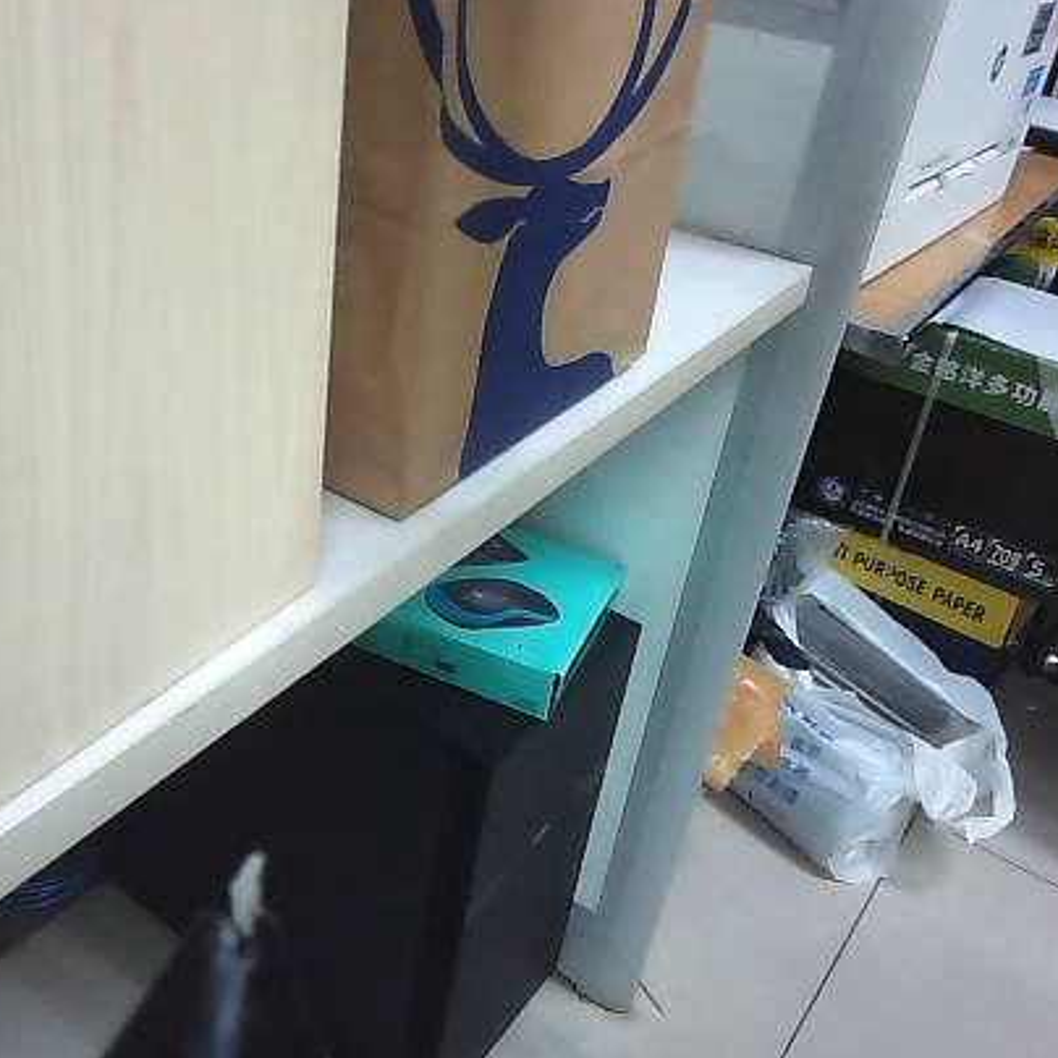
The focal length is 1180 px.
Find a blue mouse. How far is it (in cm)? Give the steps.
Location: (467, 601)
Edges: (428, 602), (551, 602)
Size in the image = 551 - 428 = 123 px
Actual size ≈ 9.1 cm
Distance = focal length * actual size / size in the image = 1180 * 9.1 / 123 = 87.3 cm
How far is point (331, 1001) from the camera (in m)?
1.019
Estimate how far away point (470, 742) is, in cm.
81.5
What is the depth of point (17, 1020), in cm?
106.1
